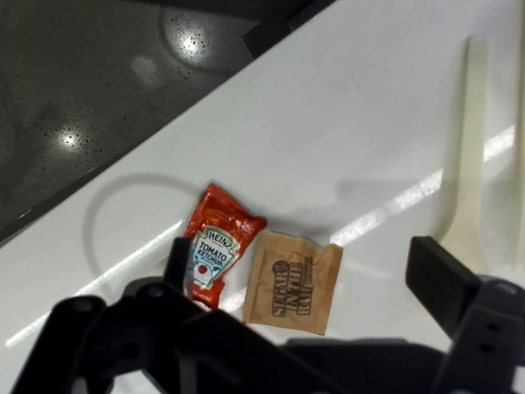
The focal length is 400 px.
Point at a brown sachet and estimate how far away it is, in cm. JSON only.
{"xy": [292, 285], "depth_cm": 23.6}
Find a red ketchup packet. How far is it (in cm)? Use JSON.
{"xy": [220, 247], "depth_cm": 23.4}
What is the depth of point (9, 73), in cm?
113.1
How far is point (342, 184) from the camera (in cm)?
22.7
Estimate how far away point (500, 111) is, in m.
0.210
